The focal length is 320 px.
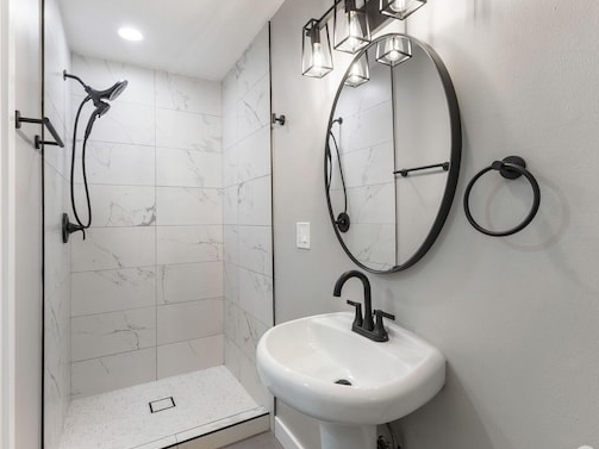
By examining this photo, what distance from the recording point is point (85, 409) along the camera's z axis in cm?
211

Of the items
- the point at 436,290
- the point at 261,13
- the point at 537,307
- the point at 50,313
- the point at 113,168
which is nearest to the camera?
the point at 537,307

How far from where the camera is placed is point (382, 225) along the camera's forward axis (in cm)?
115

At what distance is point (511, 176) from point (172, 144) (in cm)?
235

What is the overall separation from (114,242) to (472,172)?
233 cm

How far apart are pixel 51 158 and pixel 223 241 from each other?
4.41ft

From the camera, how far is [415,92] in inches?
39.7

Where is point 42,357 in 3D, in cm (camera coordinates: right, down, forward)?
(-110, 57, 138)

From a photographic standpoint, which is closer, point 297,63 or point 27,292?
point 27,292

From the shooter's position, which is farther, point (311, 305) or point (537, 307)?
point (311, 305)

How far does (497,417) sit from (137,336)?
2.35 metres

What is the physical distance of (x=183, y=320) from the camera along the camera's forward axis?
255 cm

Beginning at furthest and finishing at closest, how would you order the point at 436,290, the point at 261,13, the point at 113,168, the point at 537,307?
the point at 113,168 > the point at 261,13 > the point at 436,290 > the point at 537,307

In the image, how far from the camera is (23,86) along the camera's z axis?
1.09 meters

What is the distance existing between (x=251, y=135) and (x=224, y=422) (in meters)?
1.80

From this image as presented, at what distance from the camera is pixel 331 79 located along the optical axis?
139cm

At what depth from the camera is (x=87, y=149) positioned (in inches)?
87.7

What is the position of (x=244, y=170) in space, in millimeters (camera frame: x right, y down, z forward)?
(-389, -383, 2278)

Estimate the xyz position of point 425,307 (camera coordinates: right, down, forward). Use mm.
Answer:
(398, 262, 1008)

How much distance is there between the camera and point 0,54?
2.90ft

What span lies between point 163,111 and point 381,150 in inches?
77.7

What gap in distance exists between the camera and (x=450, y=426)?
36.6 inches
